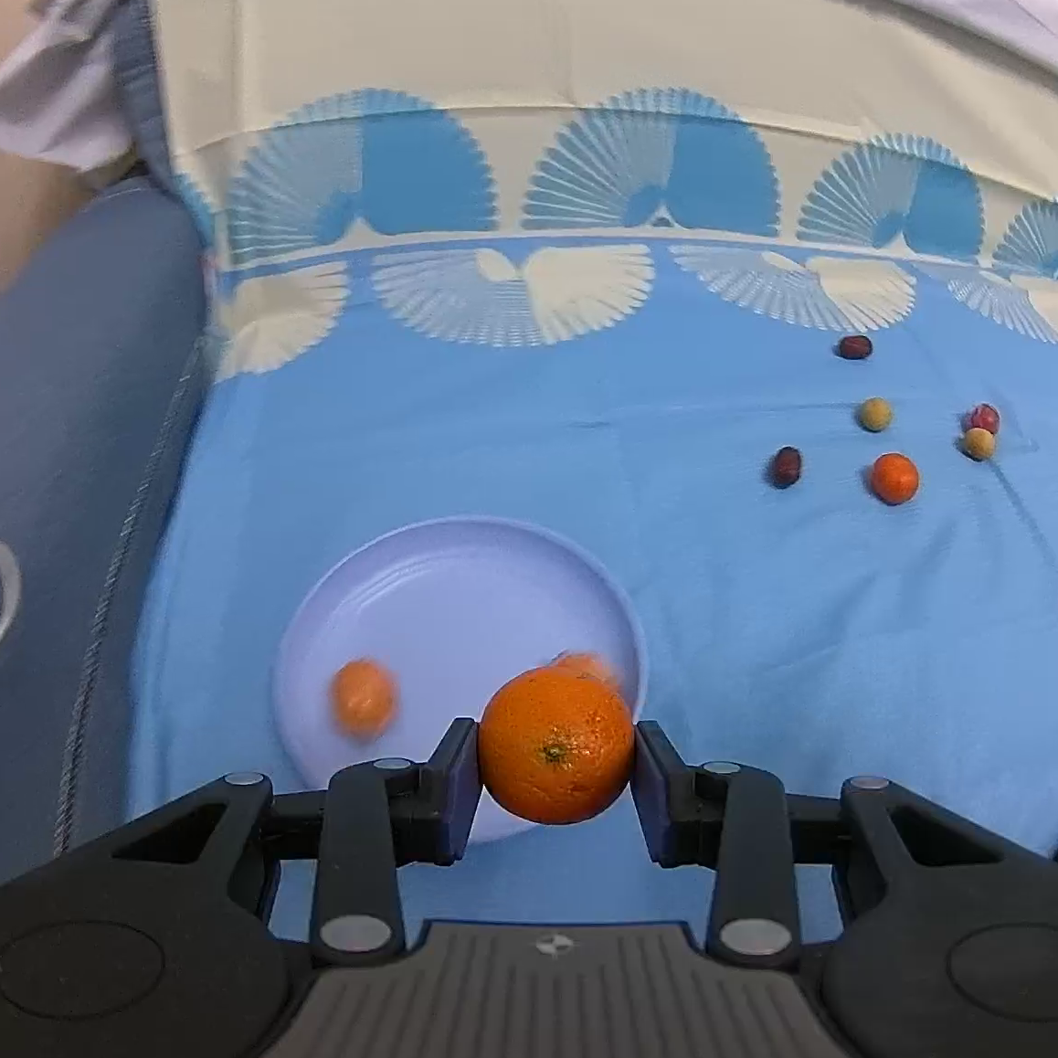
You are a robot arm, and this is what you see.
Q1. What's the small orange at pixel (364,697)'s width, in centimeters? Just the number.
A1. 3.8

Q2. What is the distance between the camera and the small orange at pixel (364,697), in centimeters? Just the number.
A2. 33.3

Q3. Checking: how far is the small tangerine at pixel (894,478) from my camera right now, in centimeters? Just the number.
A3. 44.3

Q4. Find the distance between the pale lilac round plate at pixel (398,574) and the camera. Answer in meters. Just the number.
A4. 0.406

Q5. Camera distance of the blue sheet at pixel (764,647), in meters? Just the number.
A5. 0.385

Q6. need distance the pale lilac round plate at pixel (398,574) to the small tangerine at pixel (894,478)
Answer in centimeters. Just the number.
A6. 34.6

